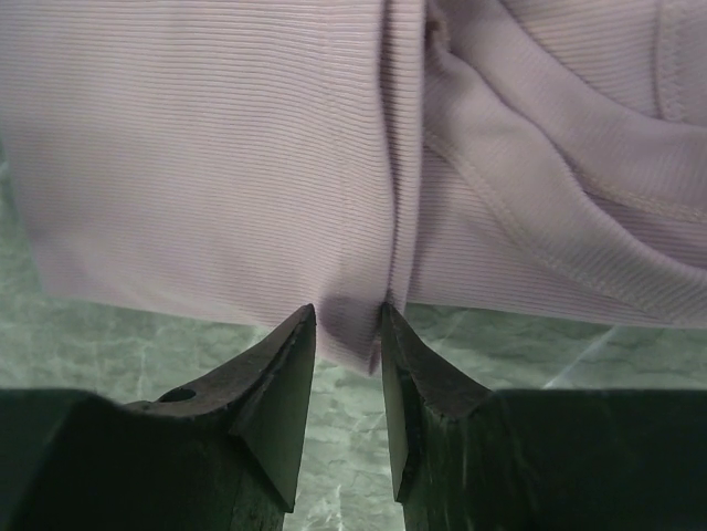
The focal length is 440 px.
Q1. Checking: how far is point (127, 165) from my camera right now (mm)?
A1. 165

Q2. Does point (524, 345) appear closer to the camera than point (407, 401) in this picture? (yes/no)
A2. no

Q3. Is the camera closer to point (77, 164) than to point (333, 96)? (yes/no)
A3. no

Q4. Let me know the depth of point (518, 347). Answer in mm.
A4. 152

